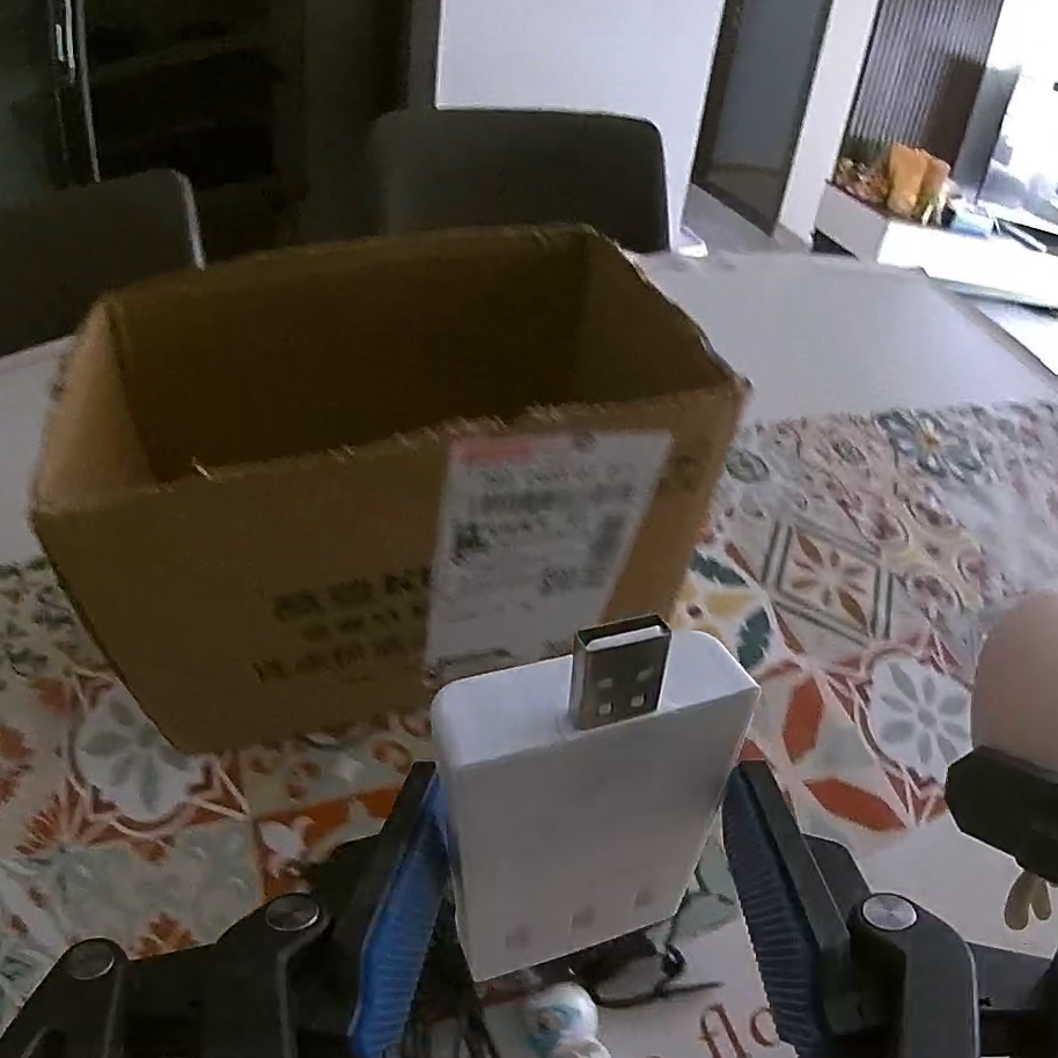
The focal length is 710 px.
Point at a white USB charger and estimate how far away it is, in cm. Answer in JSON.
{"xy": [586, 766], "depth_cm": 10.1}
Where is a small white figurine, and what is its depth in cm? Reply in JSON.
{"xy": [560, 1012], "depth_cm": 21.1}
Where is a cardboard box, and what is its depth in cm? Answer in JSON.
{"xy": [336, 479], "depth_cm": 19.3}
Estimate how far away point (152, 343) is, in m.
0.262
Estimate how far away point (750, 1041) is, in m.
0.231
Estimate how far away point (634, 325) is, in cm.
29.1
